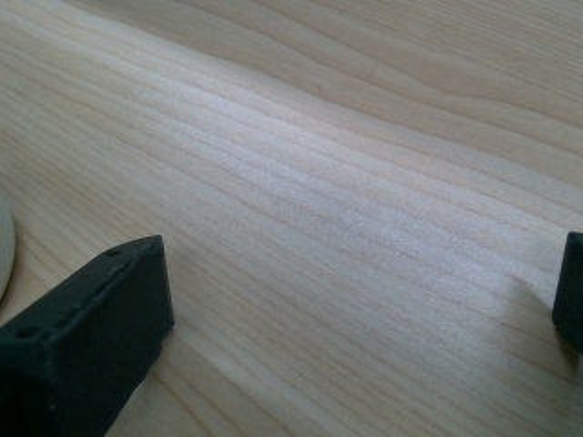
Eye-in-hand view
**Question:** Where along the depth axis is the point at (x=325, y=175), counting from the camera? Round it.
**Answer:** 11 cm.

**Question:** 6 cm: is the point at (x=46, y=144) farther than that from the camera? Return a boolean.
**Answer:** True

**Question:** how far away is the point at (x=374, y=405) from the camera in this shot
Round it.
**Answer:** 9 cm.

**Question:** the depth at the point at (x=534, y=117)? Round it.
**Answer:** 12 cm.

